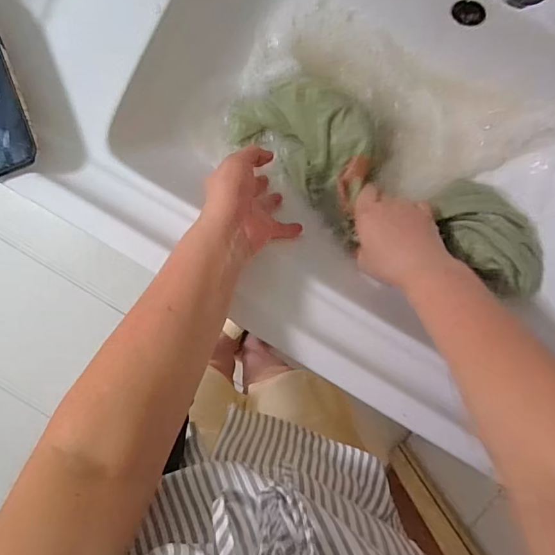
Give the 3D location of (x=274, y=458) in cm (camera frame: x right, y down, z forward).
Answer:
(-0.7, 16.4, 42.5)

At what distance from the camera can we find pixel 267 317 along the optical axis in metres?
0.446

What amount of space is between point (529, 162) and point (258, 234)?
0.336 m

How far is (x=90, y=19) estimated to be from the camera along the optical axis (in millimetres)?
421

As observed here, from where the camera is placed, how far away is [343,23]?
52.3 cm

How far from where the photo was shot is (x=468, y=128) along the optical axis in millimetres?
559

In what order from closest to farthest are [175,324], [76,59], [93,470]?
[93,470] → [175,324] → [76,59]

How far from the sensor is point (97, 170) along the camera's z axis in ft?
1.404

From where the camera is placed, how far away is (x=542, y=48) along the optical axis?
0.492m

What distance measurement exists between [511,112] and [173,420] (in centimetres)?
46.9

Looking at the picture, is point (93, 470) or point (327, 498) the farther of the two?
point (327, 498)

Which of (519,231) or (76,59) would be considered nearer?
(76,59)

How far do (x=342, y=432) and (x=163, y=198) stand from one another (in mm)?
396

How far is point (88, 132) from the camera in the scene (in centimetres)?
43.0

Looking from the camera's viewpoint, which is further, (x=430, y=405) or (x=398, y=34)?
(x=398, y=34)

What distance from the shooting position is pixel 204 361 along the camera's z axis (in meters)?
0.353

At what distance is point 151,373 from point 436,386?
254 millimetres

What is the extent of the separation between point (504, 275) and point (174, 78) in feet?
1.267

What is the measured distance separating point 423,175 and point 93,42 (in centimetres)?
39.4

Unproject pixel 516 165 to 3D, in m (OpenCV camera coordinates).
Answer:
(0.257, -0.125, 0.576)

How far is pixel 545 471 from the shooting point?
32.4 cm

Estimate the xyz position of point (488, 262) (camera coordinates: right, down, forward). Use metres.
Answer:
(0.205, -0.015, 0.516)

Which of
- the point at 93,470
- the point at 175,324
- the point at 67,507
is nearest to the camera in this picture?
the point at 67,507
